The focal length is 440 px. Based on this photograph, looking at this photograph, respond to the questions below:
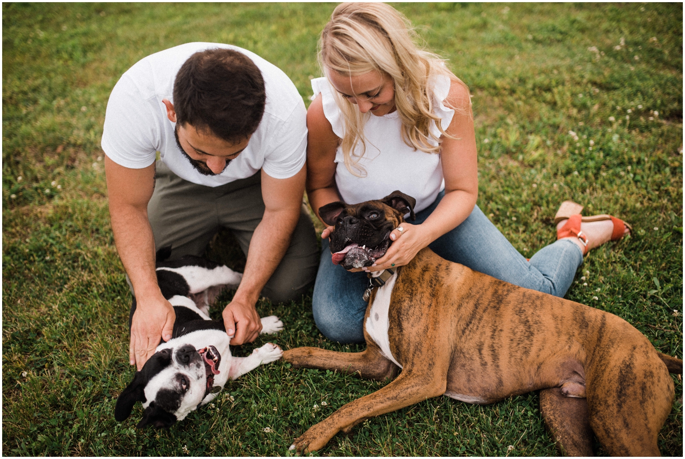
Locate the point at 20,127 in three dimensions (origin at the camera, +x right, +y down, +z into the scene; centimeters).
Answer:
(-452, -143, 616)

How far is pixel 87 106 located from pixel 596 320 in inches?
280

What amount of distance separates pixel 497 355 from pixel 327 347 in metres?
1.32

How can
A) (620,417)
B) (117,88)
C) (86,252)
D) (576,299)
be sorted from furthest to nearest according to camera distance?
1. (86,252)
2. (576,299)
3. (117,88)
4. (620,417)

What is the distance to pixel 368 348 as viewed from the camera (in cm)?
327

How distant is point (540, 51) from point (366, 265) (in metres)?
5.90

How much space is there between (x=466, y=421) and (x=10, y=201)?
546 cm

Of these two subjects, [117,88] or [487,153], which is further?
[487,153]

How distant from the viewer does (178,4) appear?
32.4 feet

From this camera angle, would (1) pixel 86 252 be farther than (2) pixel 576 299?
Yes

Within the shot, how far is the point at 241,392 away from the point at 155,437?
0.61m

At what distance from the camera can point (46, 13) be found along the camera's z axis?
9.55 meters

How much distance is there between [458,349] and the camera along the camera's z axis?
296 centimetres

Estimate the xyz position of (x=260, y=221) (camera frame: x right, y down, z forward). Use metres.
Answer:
(-0.75, -0.07, 4.02)

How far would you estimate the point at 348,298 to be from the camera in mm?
3504

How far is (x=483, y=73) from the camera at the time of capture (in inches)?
253

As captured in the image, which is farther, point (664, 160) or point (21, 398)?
point (664, 160)

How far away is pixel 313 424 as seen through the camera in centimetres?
300

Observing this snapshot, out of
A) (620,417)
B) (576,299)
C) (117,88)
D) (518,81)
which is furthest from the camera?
(518,81)

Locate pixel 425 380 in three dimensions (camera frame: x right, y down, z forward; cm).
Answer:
(53, 97, 282)

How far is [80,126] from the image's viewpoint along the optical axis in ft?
20.2

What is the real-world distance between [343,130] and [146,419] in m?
2.31

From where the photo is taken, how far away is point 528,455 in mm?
2734
